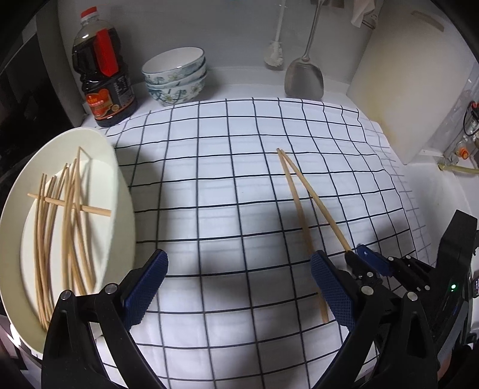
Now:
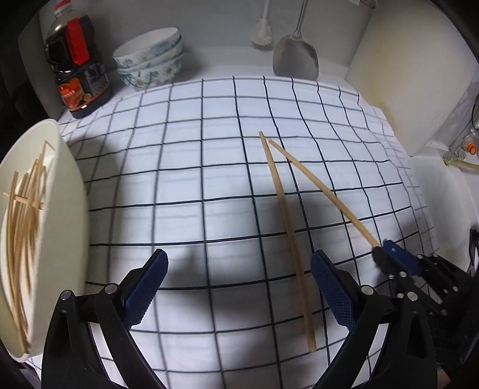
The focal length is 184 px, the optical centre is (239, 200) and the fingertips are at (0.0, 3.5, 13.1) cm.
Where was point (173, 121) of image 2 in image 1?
[204, 137]
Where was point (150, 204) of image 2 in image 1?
[193, 207]
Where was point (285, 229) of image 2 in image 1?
[301, 226]
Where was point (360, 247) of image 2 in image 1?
[359, 240]
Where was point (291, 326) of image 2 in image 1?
[310, 301]
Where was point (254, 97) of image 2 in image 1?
[271, 117]
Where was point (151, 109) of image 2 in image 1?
[182, 125]
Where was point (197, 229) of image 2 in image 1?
[234, 226]
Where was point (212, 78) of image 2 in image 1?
[234, 99]
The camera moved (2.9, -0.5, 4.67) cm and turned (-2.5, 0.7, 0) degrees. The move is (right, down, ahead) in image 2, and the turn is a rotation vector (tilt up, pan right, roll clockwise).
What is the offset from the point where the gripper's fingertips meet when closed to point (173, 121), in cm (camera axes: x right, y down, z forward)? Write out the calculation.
Same point in image 1: (204, 137)
Lens distortion: too large to triangulate
Depth ≈ 21.2 cm
Right of the camera ≈ -8.5 cm
Down from the camera ≈ -10.2 cm
From the fingertips = (right, down, depth) − fingertips = (-8.5, -10.2, 21.2) − (0.0, 3.5, 13.1) = (-8.5, -13.7, 8.1) cm
Would closing now pinch that exact spot? no
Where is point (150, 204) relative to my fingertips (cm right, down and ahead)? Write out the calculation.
Same point in image 1: (193, 207)
Lens distortion: too large to triangulate
Depth ≈ 16.0 cm
Right of the camera ≈ -8.5 cm
Down from the camera ≈ 0.4 cm
From the fingertips = (right, down, depth) − fingertips = (-8.5, 0.4, 16.0) − (0.0, 3.5, 13.1) = (-8.5, -3.1, 2.9) cm
Would closing now pinch that exact spot? no
